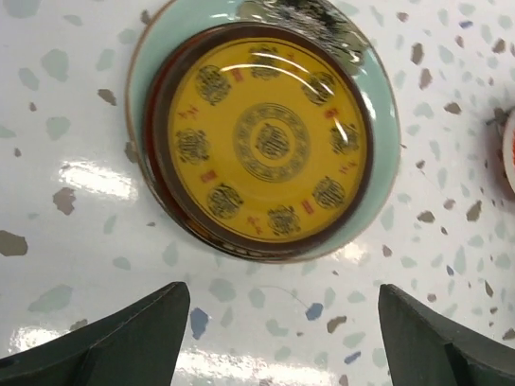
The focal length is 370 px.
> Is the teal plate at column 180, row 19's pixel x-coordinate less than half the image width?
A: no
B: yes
B
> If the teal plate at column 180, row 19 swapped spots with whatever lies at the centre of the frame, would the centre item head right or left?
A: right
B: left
B
